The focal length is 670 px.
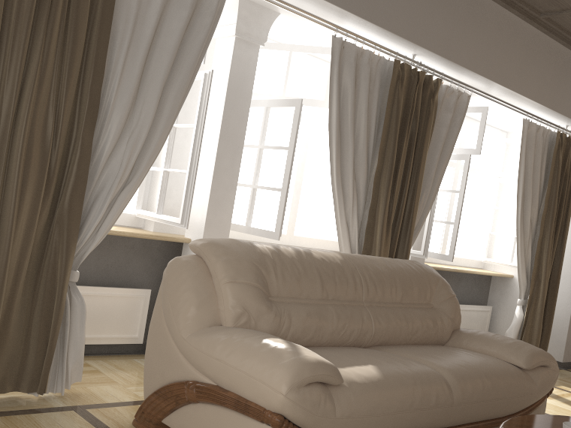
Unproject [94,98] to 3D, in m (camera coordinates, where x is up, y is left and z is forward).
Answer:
(0.54, 0.89, 3.11)

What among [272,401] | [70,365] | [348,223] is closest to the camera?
[272,401]

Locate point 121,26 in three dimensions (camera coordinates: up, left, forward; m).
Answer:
(0.90, 0.79, 3.23)

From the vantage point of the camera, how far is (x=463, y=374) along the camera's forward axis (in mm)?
3133

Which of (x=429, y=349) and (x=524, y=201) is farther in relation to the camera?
(x=524, y=201)

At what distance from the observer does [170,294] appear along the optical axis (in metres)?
2.95

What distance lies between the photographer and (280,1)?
377cm

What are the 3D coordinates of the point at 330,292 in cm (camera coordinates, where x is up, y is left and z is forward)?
(-39, -23, 330)

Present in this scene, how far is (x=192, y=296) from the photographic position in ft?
9.46

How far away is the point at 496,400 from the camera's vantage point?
324 cm

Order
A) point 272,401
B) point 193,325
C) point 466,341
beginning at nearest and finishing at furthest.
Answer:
point 272,401 < point 193,325 < point 466,341

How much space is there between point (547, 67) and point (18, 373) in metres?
4.68

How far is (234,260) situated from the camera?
297cm

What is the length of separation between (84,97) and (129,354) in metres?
1.83

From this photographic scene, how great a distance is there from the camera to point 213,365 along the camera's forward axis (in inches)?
103

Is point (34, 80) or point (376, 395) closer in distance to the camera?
point (376, 395)

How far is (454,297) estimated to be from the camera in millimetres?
3990

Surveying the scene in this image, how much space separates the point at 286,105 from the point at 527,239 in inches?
116

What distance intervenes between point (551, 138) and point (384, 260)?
10.4ft

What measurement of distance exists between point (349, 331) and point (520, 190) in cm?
325

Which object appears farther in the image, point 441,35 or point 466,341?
point 441,35

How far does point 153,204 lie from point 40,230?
4.30 feet

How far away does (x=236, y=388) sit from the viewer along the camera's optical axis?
250 centimetres
